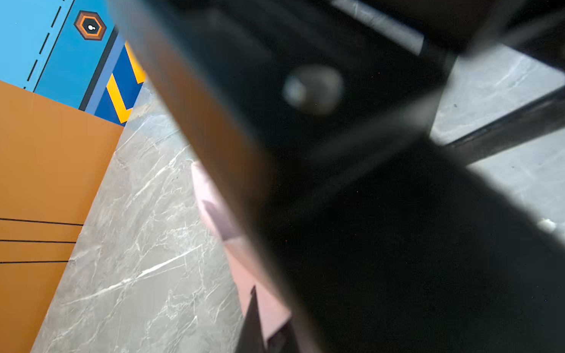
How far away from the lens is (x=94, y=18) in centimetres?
40.8

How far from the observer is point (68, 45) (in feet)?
1.29

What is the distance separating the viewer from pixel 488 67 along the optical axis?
0.621 feet

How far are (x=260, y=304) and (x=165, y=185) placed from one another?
1.082ft

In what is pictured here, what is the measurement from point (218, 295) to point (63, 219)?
1.323 feet

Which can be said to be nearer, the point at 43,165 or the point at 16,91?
the point at 16,91

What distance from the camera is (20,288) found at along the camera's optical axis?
457mm

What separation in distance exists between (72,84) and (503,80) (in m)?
0.58

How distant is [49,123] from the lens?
409 millimetres

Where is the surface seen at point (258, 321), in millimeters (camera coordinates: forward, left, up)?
(78, 7, -39)

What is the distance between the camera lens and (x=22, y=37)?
1.159ft

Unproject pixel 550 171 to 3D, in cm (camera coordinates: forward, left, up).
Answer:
(16.5, -16.1, 0.4)

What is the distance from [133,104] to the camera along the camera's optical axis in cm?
49.6

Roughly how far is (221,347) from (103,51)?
0.49 metres

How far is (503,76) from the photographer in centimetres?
18.4

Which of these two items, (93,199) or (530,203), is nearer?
(530,203)

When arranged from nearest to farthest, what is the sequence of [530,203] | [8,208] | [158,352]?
[530,203] < [158,352] < [8,208]

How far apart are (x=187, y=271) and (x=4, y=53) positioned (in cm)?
41.1

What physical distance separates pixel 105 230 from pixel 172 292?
0.21 metres

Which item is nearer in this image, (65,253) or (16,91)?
(16,91)

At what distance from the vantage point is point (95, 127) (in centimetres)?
46.3

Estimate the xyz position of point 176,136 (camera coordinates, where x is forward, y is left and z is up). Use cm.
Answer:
(38.3, 16.6, 5.8)

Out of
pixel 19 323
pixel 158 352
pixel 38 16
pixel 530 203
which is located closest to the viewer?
pixel 530 203
